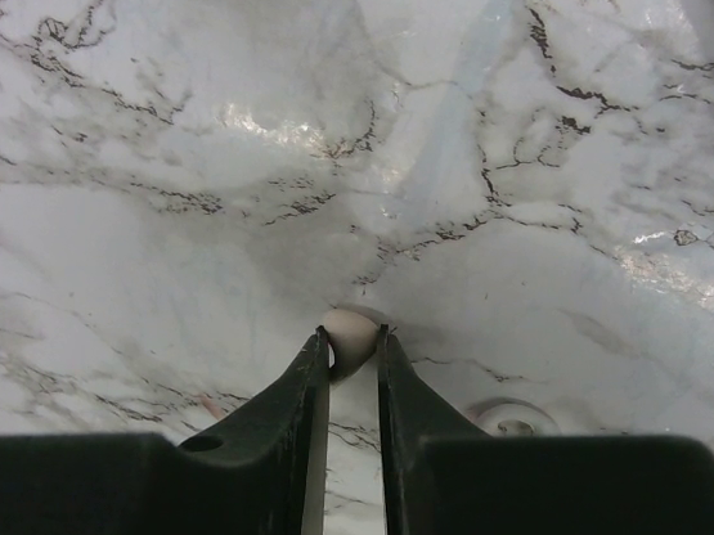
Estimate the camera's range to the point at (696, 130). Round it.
11 cm
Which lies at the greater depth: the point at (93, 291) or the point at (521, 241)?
the point at (93, 291)
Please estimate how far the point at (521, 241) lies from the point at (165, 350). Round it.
13 cm
